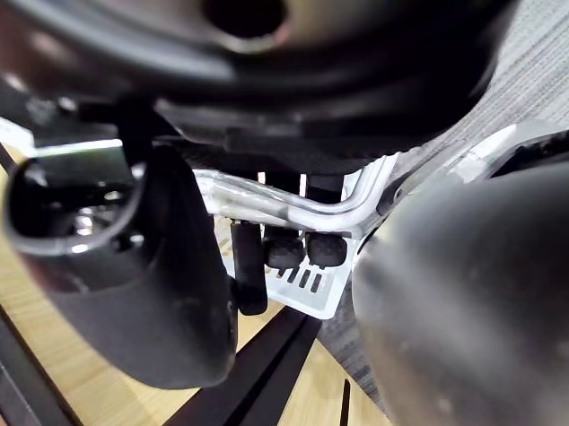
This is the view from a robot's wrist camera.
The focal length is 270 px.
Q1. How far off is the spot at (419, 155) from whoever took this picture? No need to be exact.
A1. 62 centimetres

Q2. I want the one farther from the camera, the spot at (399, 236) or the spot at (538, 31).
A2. the spot at (538, 31)

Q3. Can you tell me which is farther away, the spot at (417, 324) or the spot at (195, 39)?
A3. the spot at (417, 324)

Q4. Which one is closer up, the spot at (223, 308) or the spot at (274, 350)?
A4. the spot at (223, 308)

